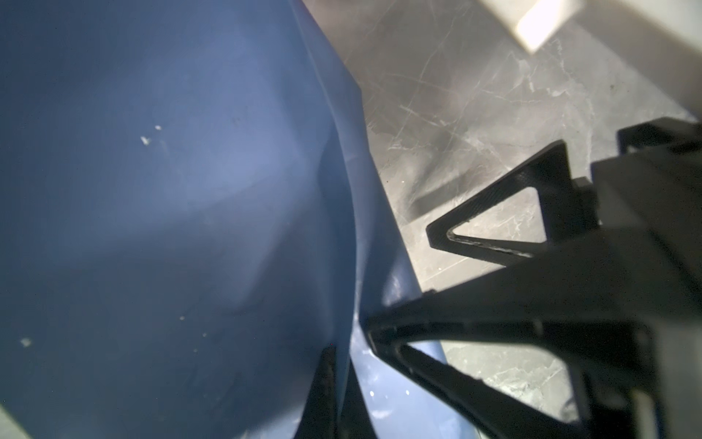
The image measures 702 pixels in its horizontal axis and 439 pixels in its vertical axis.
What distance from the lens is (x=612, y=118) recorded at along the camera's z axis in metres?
0.229

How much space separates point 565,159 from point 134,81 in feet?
0.676

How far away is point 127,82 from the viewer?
11.1cm

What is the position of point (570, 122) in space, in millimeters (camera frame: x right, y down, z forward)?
(206, -82, 216)

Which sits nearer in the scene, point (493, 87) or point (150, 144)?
point (150, 144)

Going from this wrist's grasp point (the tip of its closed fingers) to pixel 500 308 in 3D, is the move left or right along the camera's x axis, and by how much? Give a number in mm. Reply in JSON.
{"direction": "right", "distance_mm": 38}

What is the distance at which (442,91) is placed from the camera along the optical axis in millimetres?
180

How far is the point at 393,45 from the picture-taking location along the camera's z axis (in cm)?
16.7

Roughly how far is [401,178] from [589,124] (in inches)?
7.74

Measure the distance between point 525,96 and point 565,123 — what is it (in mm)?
50

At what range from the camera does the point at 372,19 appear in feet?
0.528

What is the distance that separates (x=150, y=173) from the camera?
4.50 inches

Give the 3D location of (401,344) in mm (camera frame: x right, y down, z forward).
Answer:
(24, 43, 91)

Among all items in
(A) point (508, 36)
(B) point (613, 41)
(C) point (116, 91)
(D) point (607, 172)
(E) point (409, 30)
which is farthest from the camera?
(B) point (613, 41)

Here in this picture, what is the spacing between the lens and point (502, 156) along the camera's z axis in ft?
0.654

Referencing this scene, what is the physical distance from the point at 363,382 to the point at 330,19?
7.65 inches

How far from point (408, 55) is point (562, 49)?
148mm

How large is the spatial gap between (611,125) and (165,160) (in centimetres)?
36.2

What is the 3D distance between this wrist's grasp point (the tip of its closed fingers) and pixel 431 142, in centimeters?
15.4

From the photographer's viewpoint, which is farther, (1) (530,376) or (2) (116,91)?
(1) (530,376)

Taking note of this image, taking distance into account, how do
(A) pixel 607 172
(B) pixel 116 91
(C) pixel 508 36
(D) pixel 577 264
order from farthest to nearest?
(C) pixel 508 36 → (B) pixel 116 91 → (A) pixel 607 172 → (D) pixel 577 264

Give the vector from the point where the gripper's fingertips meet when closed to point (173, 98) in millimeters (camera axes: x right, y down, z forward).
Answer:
(-75, -105, 20)

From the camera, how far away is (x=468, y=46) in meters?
0.182

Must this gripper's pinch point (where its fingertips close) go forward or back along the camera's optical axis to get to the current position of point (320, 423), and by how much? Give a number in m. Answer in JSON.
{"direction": "back", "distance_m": 0.034}

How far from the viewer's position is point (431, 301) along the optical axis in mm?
76

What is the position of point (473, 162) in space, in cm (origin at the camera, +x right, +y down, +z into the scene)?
(10.8, -4.3, 19.2)

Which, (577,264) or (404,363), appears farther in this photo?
(404,363)
